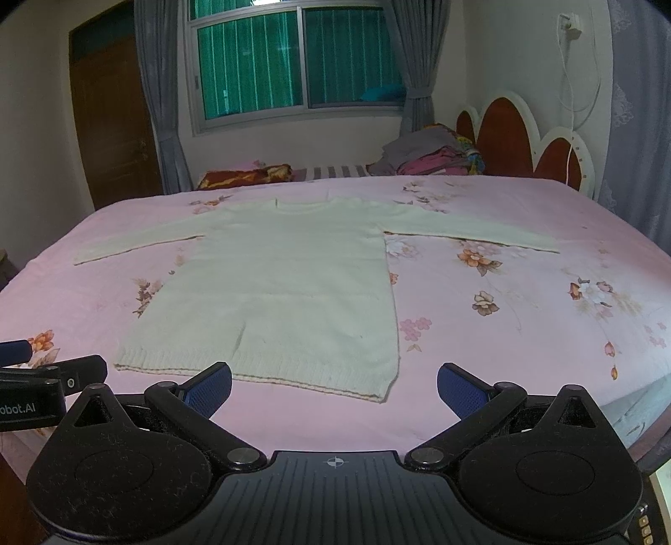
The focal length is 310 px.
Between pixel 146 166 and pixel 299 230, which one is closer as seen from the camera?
pixel 299 230

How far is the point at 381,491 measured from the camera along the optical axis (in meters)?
0.047

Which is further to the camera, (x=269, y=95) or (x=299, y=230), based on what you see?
(x=269, y=95)

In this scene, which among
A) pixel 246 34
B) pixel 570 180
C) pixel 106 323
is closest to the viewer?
pixel 106 323

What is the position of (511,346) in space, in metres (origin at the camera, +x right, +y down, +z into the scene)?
(0.204, 0.065, 0.316)

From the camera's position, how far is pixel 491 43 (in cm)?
126.6

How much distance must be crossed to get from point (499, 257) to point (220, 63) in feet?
7.541

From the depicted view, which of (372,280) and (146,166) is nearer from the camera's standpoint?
(372,280)

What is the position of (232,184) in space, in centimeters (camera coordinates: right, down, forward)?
(-55.7, -57.3, 154.7)

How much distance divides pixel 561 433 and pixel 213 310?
41.0 cm

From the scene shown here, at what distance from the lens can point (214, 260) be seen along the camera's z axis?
1.679 ft

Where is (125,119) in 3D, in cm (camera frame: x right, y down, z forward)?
(-162.1, -131.7, 172.2)

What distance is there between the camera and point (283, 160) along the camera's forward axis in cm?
209.5

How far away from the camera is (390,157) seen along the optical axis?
5.811ft

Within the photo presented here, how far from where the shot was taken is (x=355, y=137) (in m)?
2.028

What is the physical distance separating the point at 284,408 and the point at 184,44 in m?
2.511

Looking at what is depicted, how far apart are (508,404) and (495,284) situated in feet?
1.291

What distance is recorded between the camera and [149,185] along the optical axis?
6.639ft

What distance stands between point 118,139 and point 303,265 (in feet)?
7.904

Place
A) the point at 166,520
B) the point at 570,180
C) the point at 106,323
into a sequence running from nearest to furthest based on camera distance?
the point at 166,520 < the point at 106,323 < the point at 570,180

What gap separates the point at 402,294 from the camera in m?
0.411

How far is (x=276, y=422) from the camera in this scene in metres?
0.262

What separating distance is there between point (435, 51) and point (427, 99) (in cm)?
38.2
